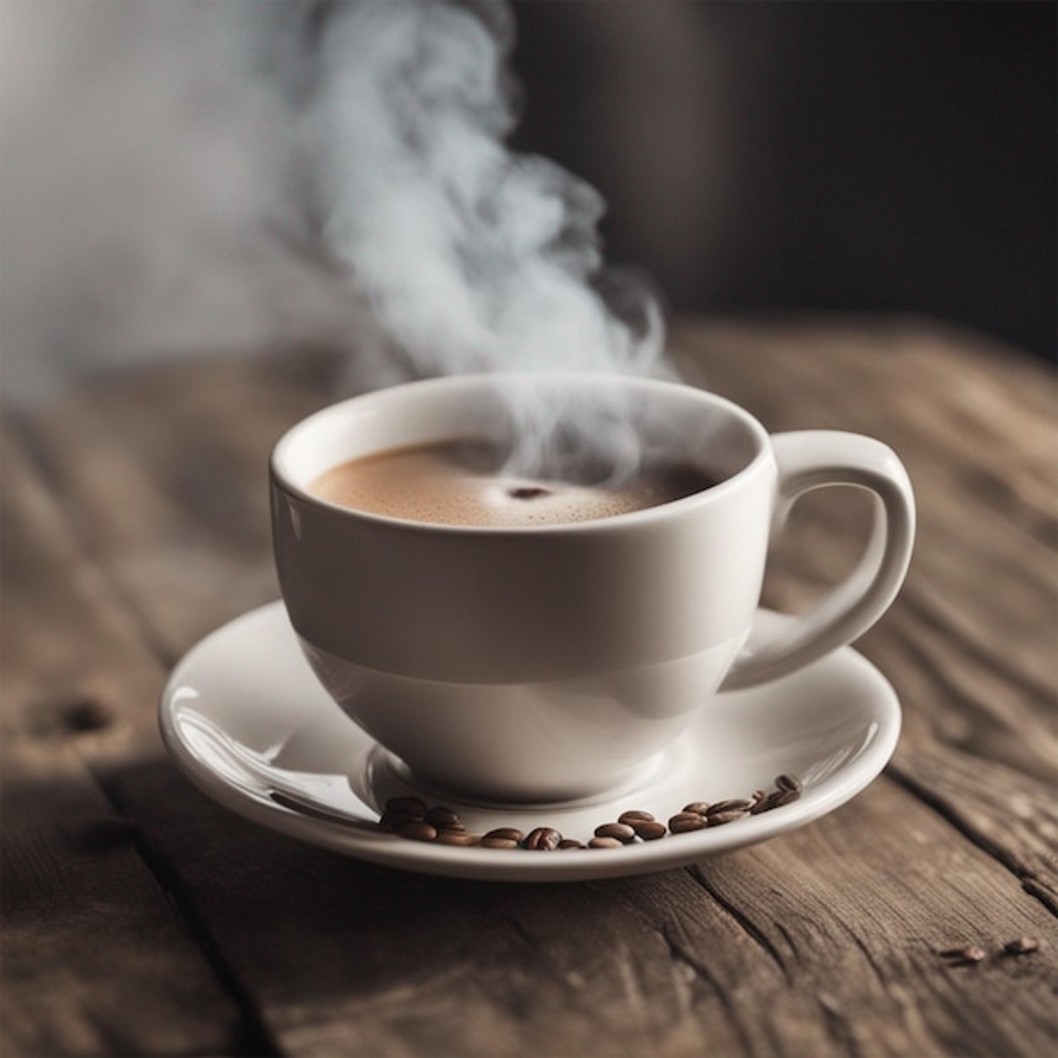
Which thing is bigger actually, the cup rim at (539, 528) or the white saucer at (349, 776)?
The white saucer

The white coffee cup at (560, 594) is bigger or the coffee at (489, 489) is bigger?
The white coffee cup

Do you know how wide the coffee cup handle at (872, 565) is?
0.027 m

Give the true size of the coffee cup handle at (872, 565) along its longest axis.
0.049 m

